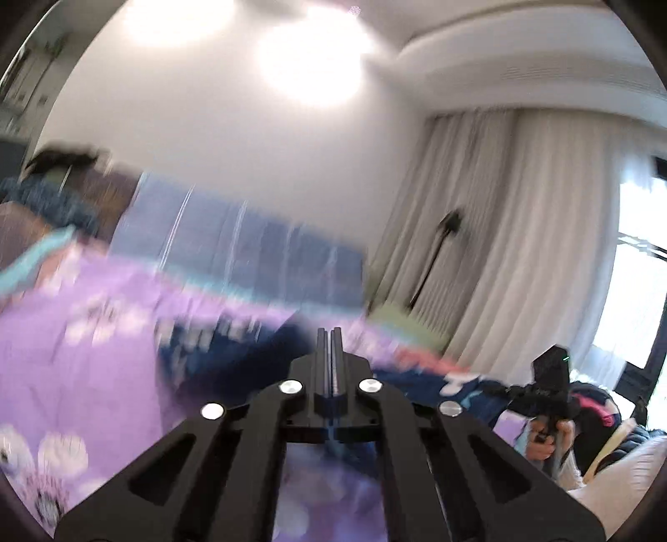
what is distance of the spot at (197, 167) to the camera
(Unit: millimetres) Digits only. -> 1211
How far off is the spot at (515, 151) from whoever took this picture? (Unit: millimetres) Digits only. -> 1233
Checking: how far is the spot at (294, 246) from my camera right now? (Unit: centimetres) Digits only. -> 144.4
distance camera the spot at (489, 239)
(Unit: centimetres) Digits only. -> 132.7
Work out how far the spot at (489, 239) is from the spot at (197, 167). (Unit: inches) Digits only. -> 68.8
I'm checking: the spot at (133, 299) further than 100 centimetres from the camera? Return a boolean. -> false
